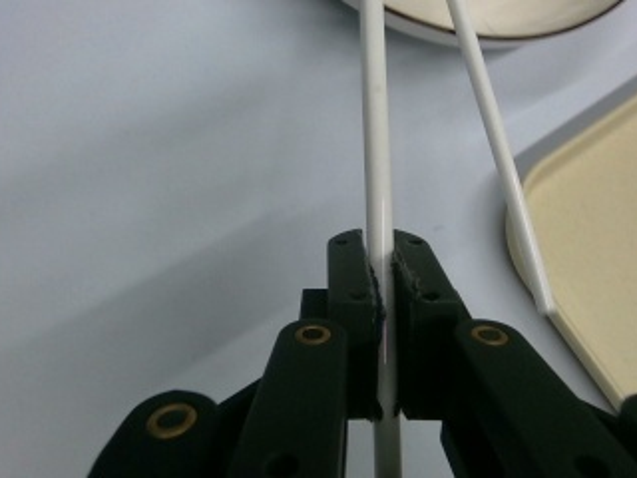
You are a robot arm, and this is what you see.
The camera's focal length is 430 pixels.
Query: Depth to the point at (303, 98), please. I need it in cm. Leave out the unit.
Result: 17.6
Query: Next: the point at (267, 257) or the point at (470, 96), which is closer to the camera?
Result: point at (267, 257)
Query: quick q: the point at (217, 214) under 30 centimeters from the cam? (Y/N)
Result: Y.
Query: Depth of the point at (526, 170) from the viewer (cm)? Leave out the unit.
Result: 17.6
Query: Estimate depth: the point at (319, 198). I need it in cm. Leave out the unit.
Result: 16.8
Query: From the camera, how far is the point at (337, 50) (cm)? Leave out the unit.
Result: 18.1
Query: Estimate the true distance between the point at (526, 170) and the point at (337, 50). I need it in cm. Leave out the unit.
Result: 9.3
